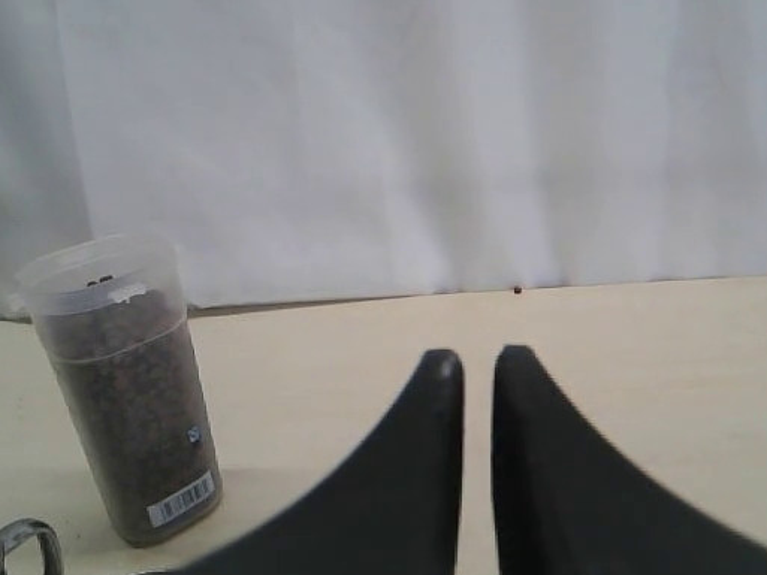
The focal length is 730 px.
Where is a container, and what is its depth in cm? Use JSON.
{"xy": [103, 300], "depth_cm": 38.5}
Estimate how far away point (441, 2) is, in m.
0.633
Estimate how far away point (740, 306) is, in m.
0.662
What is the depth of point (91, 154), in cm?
68.4
